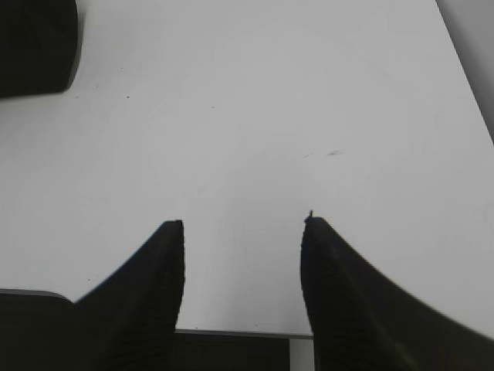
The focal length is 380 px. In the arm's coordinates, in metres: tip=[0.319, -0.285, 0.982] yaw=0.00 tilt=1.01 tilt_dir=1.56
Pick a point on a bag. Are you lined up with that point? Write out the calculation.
Bag: at (35, 42)
Spot straight below the gripper: (237, 334)
Error right in the image ≈ -0.157 m
Error up in the image ≈ 0.202 m
Image right, in the arm's axes = (cos(yaw), sin(yaw)) = (cos(0.00), sin(0.00)) = (1.000, 0.000)
Image up, in the arm's axes = (-sin(yaw), cos(yaw)) = (0.000, 1.000)
Move = error right × image right + error up × image up = -0.157 × (1.000, 0.000) + 0.202 × (0.000, 1.000) = (-0.157, 0.202) m
Target = tip + move = (0.319, -0.285) + (-0.157, 0.202) = (0.162, -0.083) m
Length of the move = √((-0.157)² + 0.202²) = 0.256 m
Lined up (within 0.02 m)? 0.256 ≥ 0.02, so no
